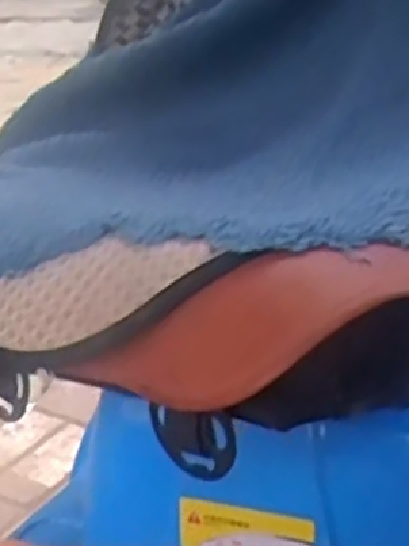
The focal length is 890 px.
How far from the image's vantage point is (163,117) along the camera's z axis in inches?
28.13

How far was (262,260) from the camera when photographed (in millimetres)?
467

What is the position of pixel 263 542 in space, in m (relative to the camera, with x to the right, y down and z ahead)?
(0.043, 0.196, 0.651)

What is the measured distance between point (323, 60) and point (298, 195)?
0.594ft

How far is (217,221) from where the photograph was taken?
49.1cm

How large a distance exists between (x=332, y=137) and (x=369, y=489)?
24.8 cm

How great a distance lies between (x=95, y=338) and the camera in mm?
499

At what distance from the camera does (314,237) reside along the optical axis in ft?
1.53

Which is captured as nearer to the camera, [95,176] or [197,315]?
[197,315]

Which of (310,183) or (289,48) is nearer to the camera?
(310,183)

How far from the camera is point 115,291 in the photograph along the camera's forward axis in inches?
19.35

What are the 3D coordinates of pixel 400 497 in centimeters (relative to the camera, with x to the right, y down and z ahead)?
(13.8, 15.8, 63.2)

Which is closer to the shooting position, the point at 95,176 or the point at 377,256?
the point at 377,256

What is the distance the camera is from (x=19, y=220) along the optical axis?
0.58m

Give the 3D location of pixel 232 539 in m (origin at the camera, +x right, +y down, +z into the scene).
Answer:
(0.020, 0.198, 0.662)

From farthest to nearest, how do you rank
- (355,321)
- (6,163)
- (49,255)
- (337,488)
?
1. (6,163)
2. (337,488)
3. (49,255)
4. (355,321)

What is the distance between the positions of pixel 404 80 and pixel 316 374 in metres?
0.26

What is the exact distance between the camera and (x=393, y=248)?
45.3cm

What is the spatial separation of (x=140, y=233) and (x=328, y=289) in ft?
0.39

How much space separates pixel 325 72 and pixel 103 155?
0.617 ft

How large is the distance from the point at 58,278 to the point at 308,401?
16.0cm

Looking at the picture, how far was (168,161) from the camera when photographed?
69.9 cm

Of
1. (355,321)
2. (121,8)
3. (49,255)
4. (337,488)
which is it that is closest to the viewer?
(355,321)
